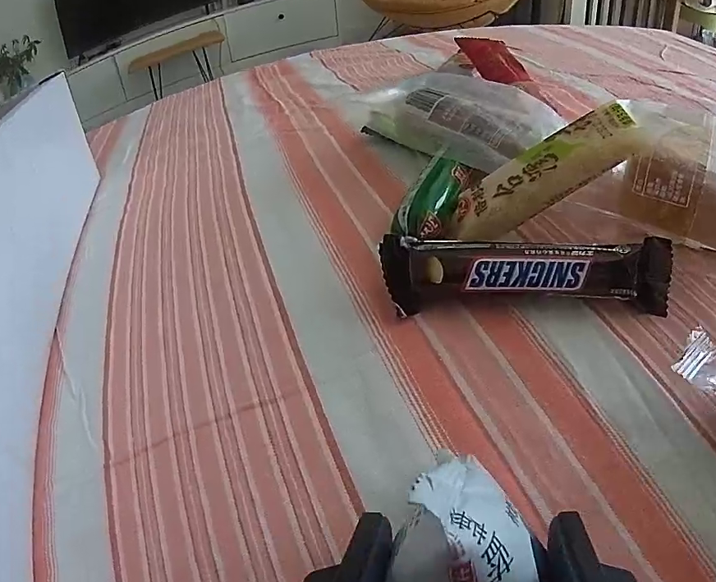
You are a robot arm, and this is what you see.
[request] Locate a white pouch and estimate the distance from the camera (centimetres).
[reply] [470, 565], 8.7 centimetres
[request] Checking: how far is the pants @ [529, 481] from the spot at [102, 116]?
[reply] Pants not visible
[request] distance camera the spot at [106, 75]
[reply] About 225.8 centimetres
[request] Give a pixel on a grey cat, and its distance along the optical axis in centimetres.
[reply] Grey cat not visible
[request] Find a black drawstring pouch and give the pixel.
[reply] Not in the image
